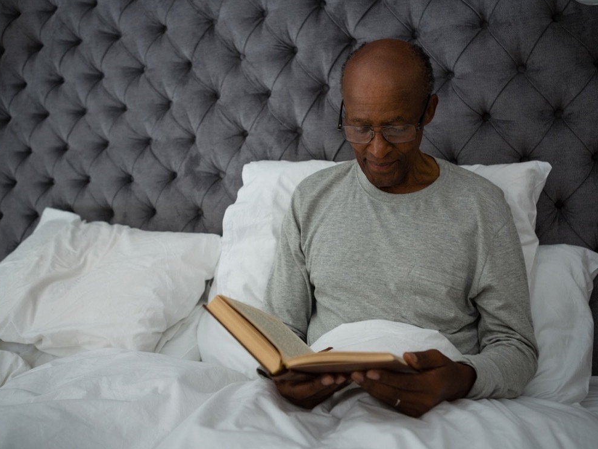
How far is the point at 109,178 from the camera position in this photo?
1.64 meters

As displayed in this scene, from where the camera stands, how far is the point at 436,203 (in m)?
1.00

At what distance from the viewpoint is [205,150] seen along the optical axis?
152cm

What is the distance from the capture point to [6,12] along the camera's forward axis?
1701mm

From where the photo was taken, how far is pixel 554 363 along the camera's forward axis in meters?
1.00

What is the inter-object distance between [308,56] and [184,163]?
49 cm

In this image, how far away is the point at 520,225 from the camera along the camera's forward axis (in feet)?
3.64

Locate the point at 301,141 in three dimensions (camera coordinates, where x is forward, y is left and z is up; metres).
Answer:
(1.43, -0.01, 0.23)

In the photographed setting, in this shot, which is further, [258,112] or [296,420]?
[258,112]

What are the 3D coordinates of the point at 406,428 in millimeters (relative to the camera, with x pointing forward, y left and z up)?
(695, -147, -279)

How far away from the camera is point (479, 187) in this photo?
100cm

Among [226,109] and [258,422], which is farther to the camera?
[226,109]

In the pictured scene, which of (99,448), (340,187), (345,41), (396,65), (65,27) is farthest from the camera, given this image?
(65,27)

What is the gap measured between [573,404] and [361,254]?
48cm

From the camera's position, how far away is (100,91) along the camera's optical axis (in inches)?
64.5

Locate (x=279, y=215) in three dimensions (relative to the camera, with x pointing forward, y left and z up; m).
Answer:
(1.26, 0.05, 0.02)

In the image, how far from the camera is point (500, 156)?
1248mm

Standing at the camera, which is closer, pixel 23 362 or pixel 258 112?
pixel 23 362

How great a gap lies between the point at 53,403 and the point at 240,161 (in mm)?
857

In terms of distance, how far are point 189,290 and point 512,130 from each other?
893 mm

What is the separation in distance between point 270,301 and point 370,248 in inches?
9.8

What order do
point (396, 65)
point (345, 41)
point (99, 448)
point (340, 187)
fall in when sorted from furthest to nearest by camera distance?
point (345, 41)
point (340, 187)
point (396, 65)
point (99, 448)

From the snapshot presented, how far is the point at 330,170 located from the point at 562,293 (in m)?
0.56
